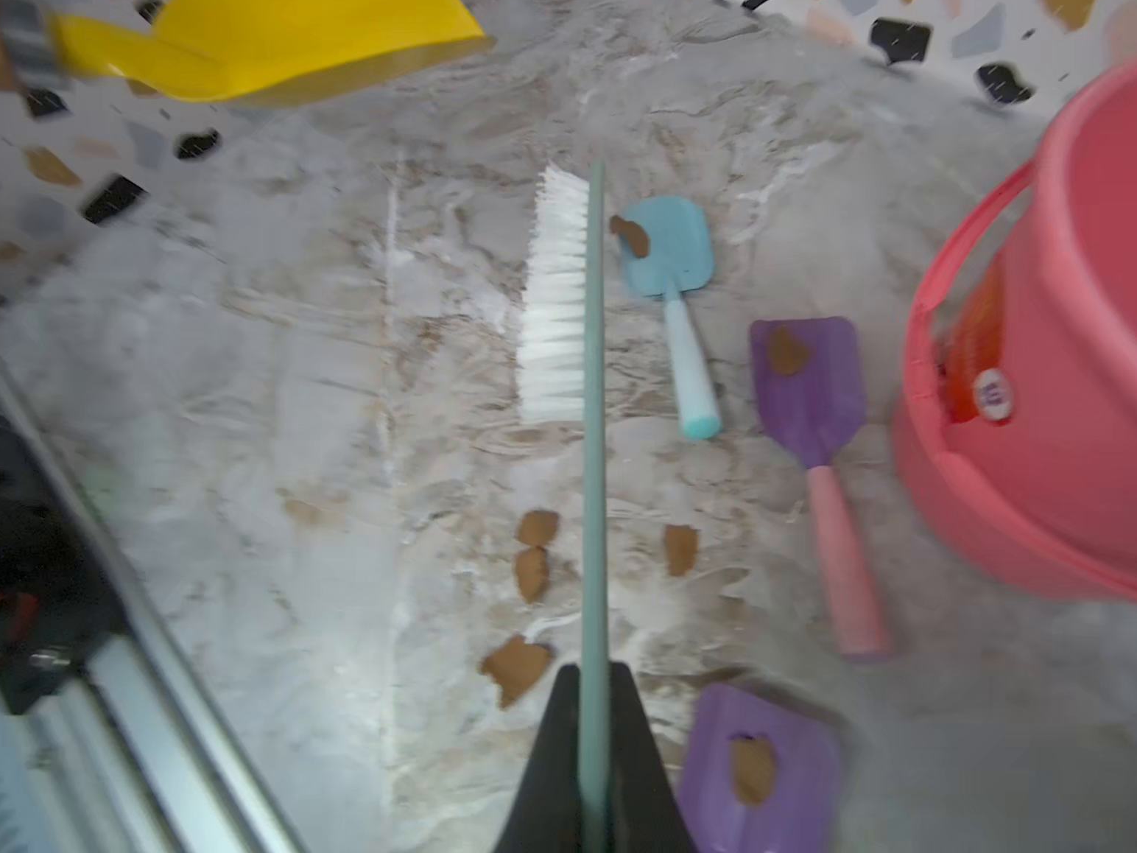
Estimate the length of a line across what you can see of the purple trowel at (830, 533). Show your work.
True size ~ 19.6 cm
Endpoints: (799, 319), (848, 657)
Size in the image = sqrt((848 - 799)**2 + (657 - 319)**2) = 342 px
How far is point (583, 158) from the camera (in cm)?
45.3
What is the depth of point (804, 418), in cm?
32.8
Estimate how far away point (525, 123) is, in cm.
47.8
